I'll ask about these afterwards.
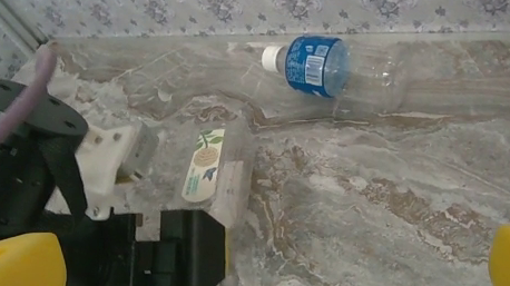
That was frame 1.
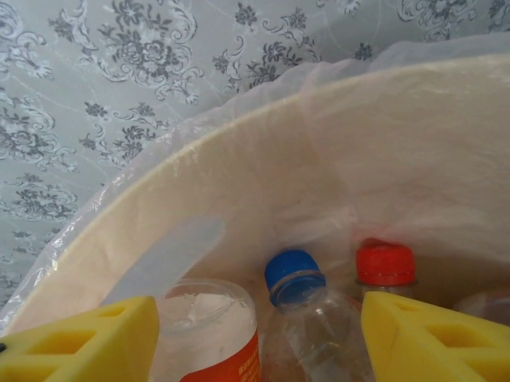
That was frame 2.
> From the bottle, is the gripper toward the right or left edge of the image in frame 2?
Left.
